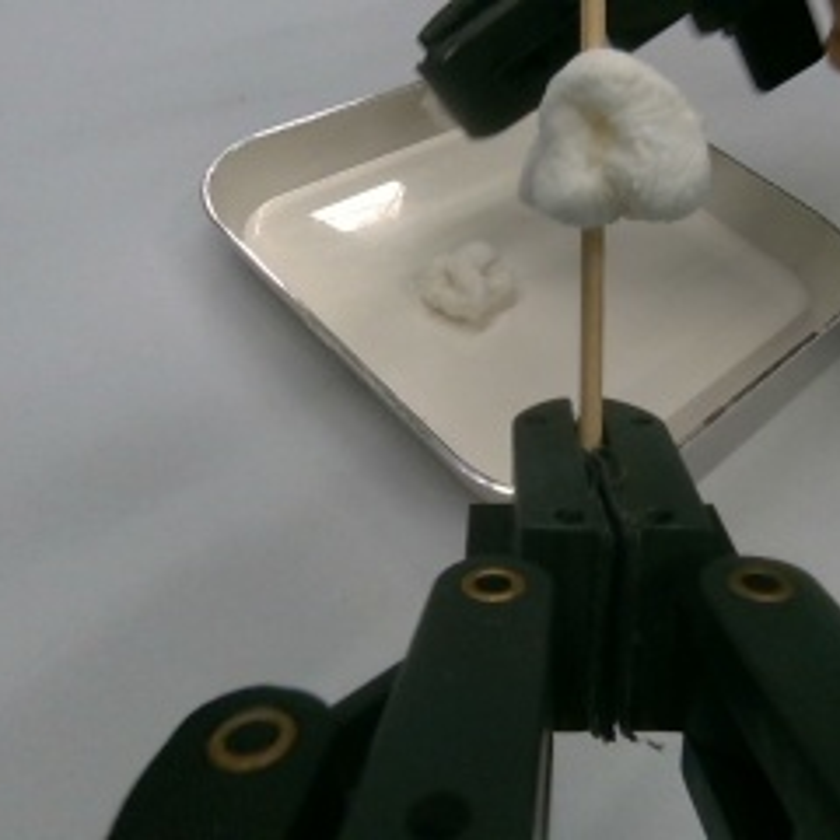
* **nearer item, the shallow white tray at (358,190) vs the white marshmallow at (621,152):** The white marshmallow.
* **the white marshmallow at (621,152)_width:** 2.1 centimetres.
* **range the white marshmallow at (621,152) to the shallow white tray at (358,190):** 16.5 centimetres.
